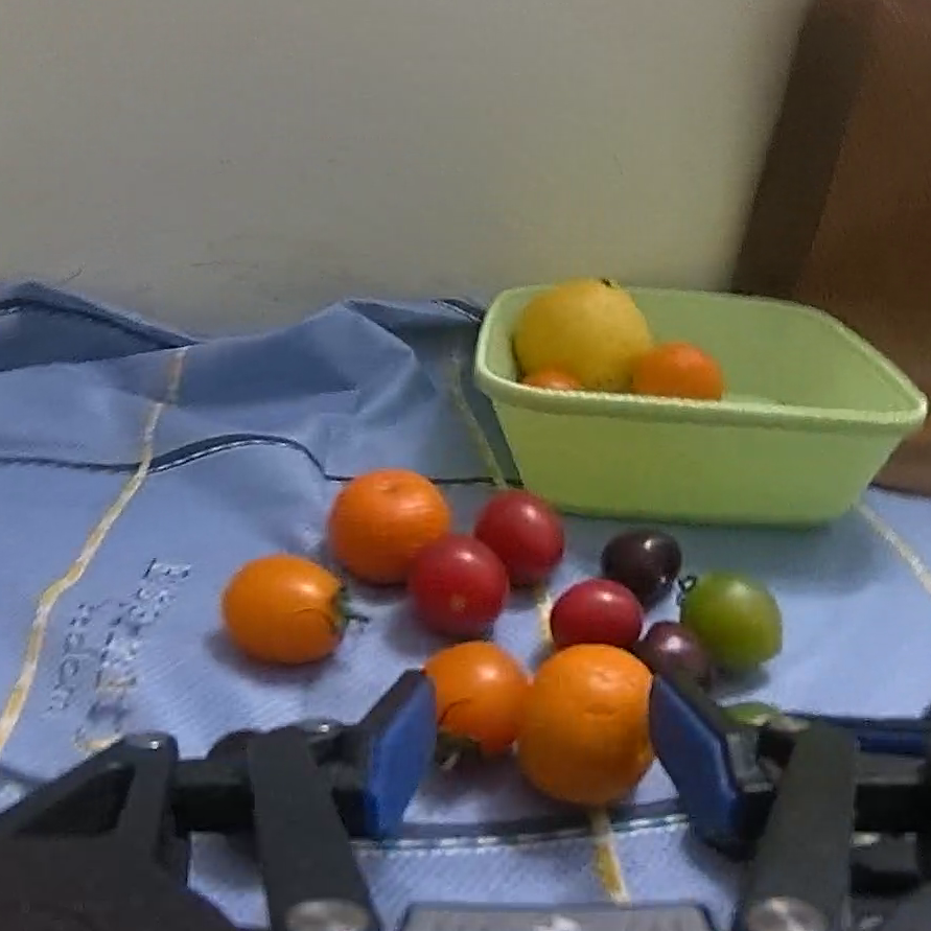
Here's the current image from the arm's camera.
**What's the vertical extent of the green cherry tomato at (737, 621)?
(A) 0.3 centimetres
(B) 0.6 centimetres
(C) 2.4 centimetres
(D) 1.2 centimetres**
C

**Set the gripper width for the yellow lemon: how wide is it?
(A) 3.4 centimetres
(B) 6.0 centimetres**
B

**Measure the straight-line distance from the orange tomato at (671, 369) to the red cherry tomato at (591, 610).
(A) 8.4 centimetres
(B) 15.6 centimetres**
B

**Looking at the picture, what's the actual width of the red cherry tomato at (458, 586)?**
2.8 centimetres

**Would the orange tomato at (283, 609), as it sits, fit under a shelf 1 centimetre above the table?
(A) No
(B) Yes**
A

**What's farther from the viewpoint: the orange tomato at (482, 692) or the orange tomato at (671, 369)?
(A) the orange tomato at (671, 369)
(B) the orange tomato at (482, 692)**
A

